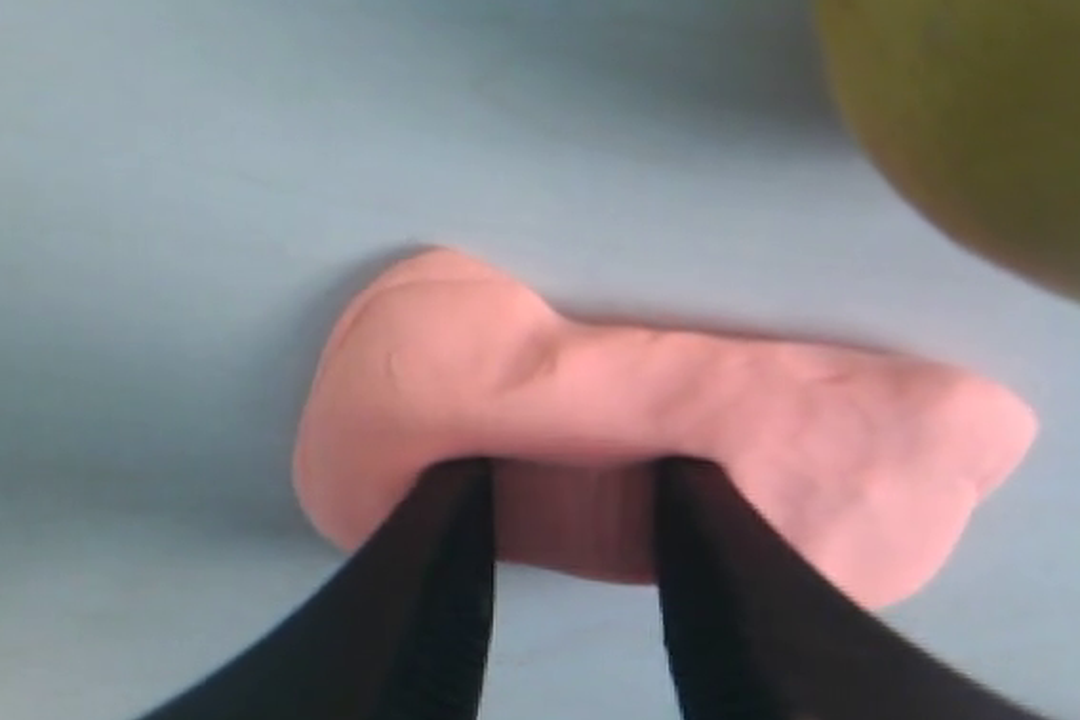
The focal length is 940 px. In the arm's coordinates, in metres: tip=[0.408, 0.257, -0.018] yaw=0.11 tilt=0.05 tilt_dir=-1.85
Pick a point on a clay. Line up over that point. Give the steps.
Clay: pixel (865, 452)
Spot straight below the gripper: (580, 516)
Gap right in the picture ~ 0.033 m
Gap up in the picture ~ 0.014 m
Picture right, in the arm's axes = (cos(yaw), sin(yaw)) = (cos(0.11), sin(0.11)) = (0.994, 0.110)
Picture up, in the arm's axes = (-sin(yaw), cos(yaw)) = (-0.110, 0.994)
Move = gap right * picture right + gap up * picture up = 0.033 * (0.994, 0.110) + 0.014 * (-0.110, 0.994) = (0.031, 0.018) m
New position = tip + move = (0.408, 0.257) + (0.031, 0.018) = (0.439, 0.275) m
Length of the move = sqrt(0.031**2 + 0.018**2) = 0.036 m
Lined up before moving (within 0.02 m)? 0.036 >= 0.02, so no
